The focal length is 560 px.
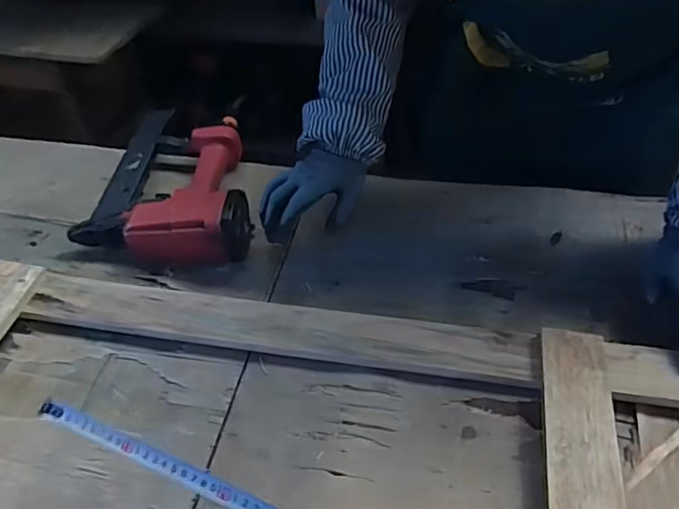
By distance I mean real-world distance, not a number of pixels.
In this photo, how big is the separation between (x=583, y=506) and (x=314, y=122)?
1.588 feet

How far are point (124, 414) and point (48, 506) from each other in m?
0.103

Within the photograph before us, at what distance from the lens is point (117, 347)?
64.4 centimetres

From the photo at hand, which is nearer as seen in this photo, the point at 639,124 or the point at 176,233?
the point at 176,233

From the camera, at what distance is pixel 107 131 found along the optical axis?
143.8cm

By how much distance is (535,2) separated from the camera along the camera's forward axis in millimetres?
678

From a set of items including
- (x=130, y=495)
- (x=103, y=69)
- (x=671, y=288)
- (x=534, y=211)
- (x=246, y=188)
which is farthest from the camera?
(x=103, y=69)

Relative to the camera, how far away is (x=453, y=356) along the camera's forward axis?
1.977 feet

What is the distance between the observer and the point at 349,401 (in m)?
0.589

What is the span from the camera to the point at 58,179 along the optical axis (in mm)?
853

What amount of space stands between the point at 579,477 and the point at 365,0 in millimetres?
542

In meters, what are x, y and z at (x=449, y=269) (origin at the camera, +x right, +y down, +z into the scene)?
(0.136, 0.018, 0.691)

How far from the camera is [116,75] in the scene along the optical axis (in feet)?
4.570

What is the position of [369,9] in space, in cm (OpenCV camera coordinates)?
(3.5, -28.4, 64.9)

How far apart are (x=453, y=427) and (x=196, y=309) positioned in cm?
31.4

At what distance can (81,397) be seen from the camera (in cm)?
60.4

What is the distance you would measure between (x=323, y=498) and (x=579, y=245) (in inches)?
17.45

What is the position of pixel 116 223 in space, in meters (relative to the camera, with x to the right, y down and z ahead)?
(-0.287, -0.040, 0.723)

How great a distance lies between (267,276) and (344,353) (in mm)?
163

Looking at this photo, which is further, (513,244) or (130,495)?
(513,244)

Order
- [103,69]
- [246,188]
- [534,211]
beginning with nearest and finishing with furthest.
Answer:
[534,211] → [246,188] → [103,69]

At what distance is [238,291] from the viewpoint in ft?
2.288
